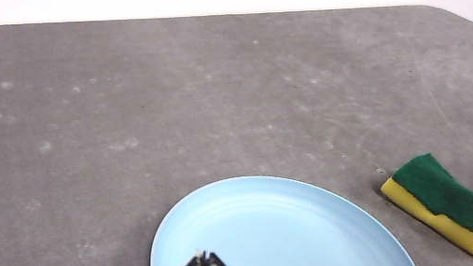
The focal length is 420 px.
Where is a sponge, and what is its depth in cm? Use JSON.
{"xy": [463, 214], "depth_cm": 36.9}
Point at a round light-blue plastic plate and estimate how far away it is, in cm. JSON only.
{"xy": [309, 253], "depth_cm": 35.1}
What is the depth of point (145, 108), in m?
0.510
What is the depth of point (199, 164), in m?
0.436
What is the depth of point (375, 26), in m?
0.853
